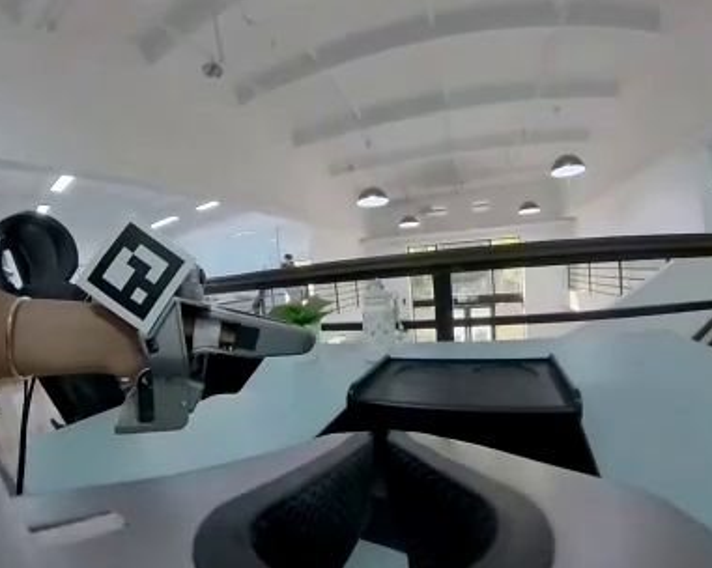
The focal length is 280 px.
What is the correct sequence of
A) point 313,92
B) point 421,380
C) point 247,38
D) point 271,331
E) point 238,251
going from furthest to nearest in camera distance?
1. point 238,251
2. point 313,92
3. point 247,38
4. point 421,380
5. point 271,331

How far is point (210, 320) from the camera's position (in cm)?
20.7

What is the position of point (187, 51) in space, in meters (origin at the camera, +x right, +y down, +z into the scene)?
(-1.848, -2.501, 2.300)

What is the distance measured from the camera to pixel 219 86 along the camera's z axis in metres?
3.157

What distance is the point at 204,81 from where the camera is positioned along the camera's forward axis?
2902 mm

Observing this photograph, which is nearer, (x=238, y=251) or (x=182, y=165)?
(x=182, y=165)

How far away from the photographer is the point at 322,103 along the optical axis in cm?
398.4

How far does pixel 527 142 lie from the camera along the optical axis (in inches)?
179.03

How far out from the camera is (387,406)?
29.0 centimetres

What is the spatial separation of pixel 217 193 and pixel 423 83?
3.432 m

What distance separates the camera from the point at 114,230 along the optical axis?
16.8 centimetres

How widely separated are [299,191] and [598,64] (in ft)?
17.759

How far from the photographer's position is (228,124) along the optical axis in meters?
3.567

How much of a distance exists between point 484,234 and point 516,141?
2347 millimetres

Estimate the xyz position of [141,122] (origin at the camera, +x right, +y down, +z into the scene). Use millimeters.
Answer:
(-2475, -1838, 2553)

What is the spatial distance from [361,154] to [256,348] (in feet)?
18.916

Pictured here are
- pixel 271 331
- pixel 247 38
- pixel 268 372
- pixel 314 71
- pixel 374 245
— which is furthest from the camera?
pixel 374 245

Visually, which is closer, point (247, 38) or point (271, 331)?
point (271, 331)

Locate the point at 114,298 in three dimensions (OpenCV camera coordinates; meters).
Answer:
(-0.164, 0.009, 0.161)

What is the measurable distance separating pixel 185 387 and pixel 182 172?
4.023 meters

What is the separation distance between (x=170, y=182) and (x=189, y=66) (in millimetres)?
1416

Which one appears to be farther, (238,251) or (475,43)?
(238,251)

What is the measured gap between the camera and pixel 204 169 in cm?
350.5
